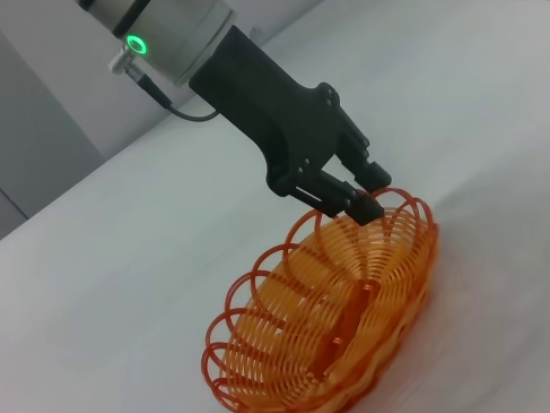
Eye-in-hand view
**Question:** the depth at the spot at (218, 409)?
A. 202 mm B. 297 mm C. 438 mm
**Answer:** C

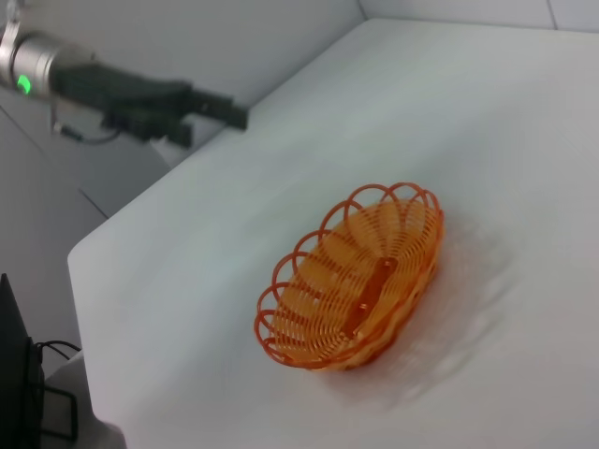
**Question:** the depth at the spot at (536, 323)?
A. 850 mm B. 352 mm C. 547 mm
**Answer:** B

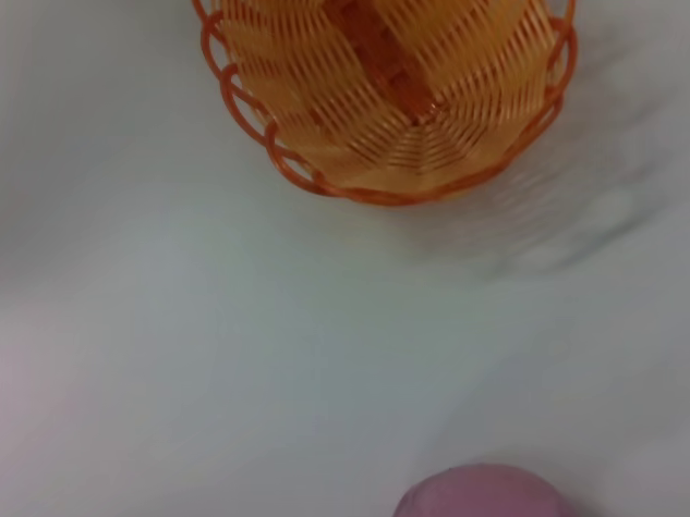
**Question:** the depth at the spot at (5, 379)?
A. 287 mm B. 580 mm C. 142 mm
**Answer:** A

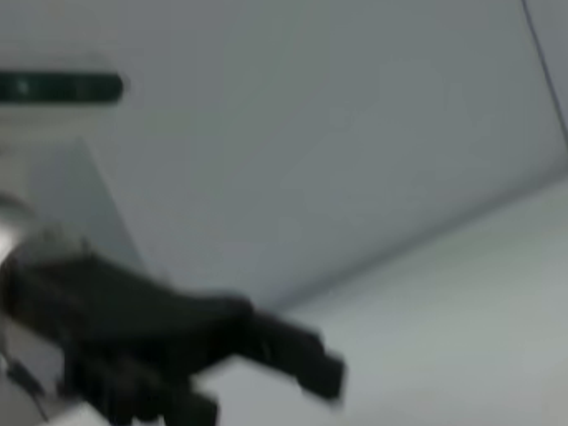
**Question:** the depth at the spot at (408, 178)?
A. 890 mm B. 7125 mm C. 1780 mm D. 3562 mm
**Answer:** A

